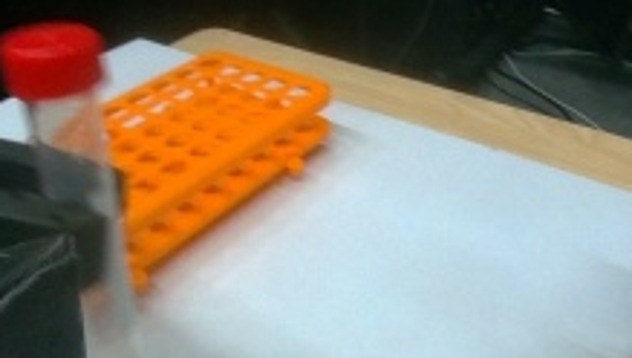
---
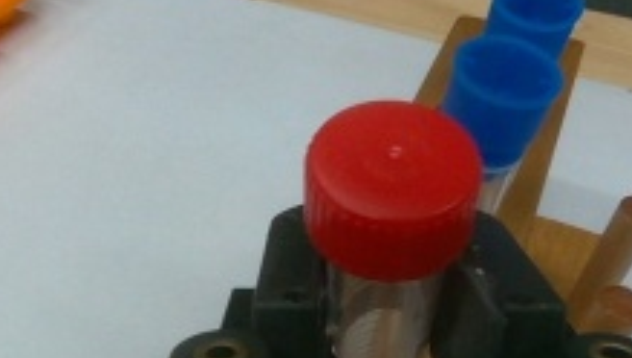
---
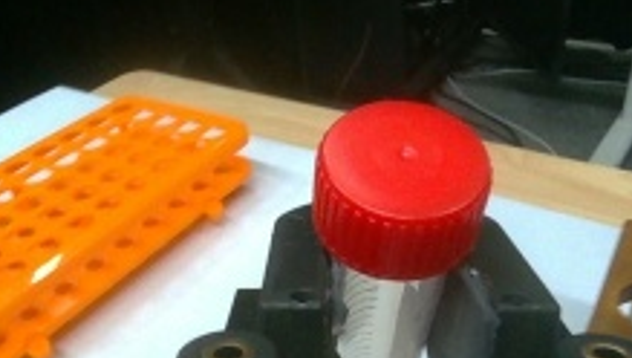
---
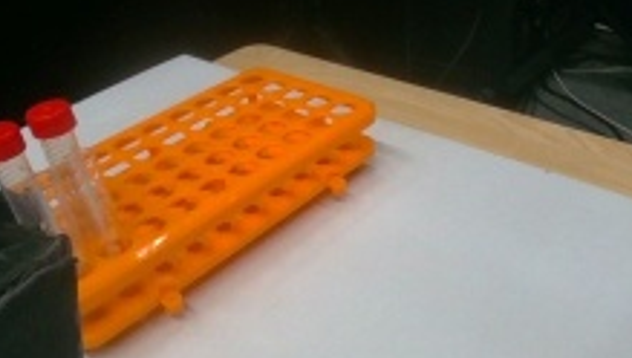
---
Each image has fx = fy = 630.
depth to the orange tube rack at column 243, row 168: 0.378 meters
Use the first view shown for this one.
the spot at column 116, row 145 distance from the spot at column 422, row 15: 1.307 meters
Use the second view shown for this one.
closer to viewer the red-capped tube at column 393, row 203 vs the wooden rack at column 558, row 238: The red-capped tube
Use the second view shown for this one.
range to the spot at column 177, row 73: 0.308 meters
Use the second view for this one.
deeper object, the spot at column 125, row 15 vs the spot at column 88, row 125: The spot at column 125, row 15
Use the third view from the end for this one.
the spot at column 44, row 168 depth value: 0.264 meters
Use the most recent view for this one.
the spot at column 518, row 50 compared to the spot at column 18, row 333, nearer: The spot at column 18, row 333
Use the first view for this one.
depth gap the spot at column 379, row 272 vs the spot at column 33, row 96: 0.217 meters
